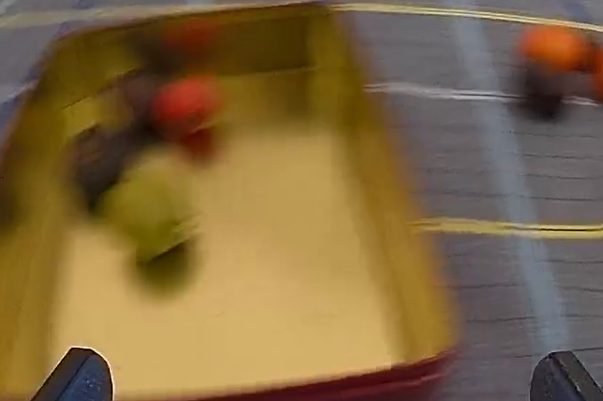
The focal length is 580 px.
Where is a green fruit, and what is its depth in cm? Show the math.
Position in the image: (146, 205)
Edge pixels: (126, 172), (183, 243)
Span in pixels = √((183 − 126)² + (243 − 172)²) = 91 px
Real span ≈ 4.1 cm
Distance from the camera = focal length × real span / span in pixels = 580 × 4.1 / 91 = 26.1 cm
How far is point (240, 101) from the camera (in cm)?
34.1
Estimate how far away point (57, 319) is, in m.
0.233
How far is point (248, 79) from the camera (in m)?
0.356
